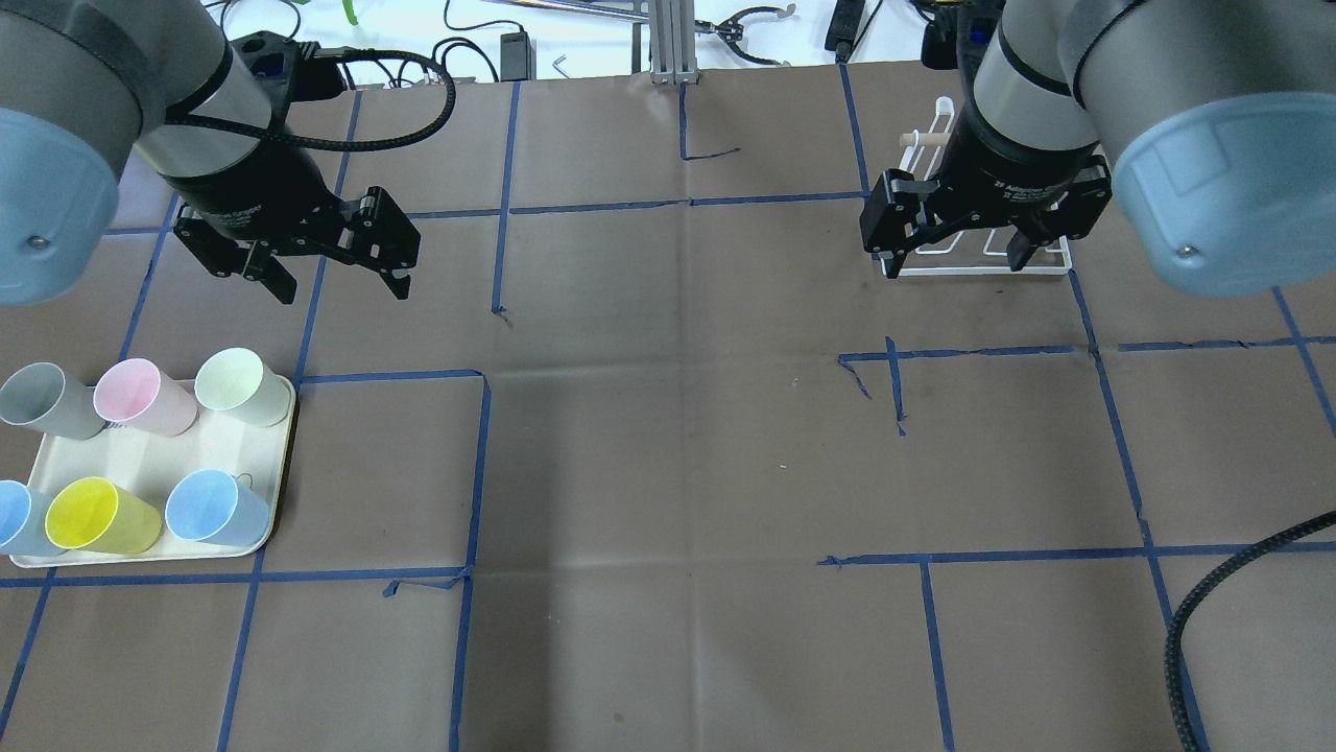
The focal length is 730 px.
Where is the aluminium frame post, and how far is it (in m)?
(673, 61), 1.033 m
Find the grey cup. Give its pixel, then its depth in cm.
(38, 394), 85.9 cm
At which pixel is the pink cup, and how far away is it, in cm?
(132, 391), 86.4 cm
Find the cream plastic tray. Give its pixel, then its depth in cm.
(211, 490), 80.2 cm
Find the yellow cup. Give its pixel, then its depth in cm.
(93, 514), 80.7 cm
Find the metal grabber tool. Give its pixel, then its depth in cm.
(731, 29), 120.6 cm
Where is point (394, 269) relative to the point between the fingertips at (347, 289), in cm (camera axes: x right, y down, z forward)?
5.0, -1.0, -3.6
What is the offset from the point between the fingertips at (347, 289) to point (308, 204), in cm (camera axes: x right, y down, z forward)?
2.7, -4.0, -11.5
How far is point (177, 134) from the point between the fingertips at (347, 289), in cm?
20.5
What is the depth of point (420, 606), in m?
0.782
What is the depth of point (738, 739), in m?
0.716
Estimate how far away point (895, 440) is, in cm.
83.3
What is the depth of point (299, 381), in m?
0.901
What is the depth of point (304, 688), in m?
0.756
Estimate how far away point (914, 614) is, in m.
0.752
